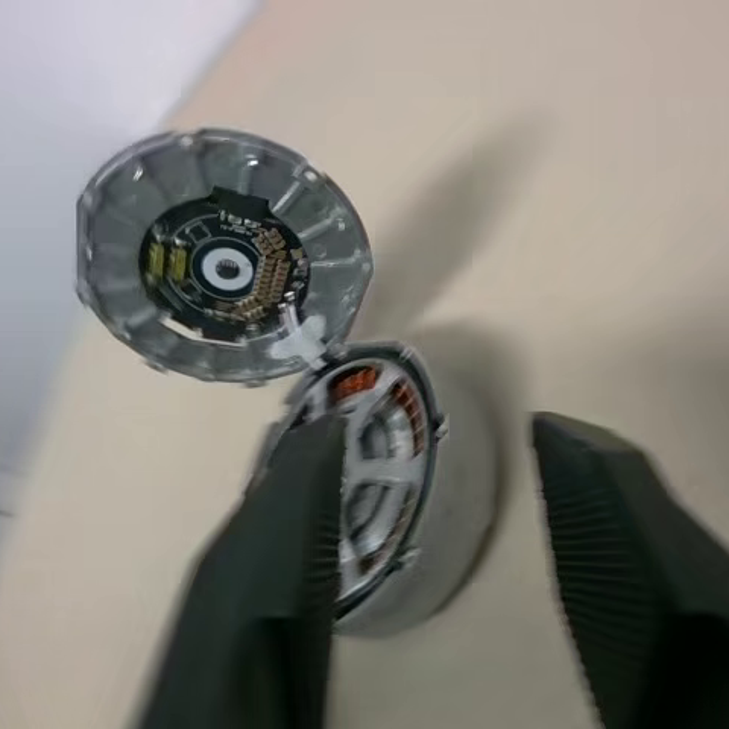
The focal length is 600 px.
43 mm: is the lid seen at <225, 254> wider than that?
yep
